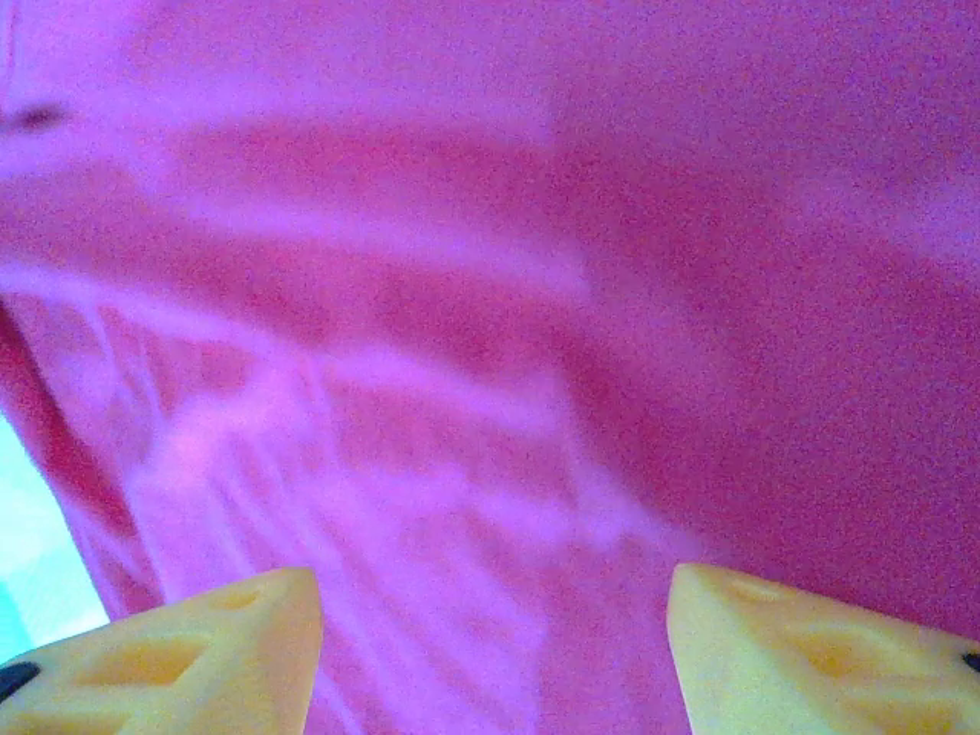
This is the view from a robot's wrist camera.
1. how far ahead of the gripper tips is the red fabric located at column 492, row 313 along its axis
43 millimeters.
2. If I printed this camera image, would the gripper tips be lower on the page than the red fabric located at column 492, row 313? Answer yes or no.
Yes.
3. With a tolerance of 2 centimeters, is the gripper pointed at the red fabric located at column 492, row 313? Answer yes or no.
No.
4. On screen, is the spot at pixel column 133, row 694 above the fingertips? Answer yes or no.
No.
